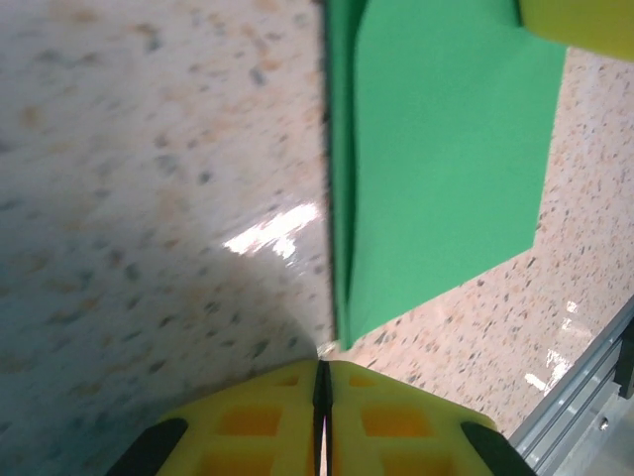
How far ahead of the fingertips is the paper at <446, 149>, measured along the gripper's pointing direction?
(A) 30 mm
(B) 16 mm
(A) 30 mm
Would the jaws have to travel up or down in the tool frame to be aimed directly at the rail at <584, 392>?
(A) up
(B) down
(B) down
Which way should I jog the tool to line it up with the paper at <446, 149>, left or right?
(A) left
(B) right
(B) right
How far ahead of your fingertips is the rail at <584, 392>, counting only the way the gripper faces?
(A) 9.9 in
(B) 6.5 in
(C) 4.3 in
(C) 4.3 in
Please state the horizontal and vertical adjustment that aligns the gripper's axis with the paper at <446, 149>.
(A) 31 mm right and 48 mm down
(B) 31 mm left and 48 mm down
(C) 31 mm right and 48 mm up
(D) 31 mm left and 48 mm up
(C) 31 mm right and 48 mm up
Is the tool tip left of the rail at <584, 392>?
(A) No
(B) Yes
(B) Yes
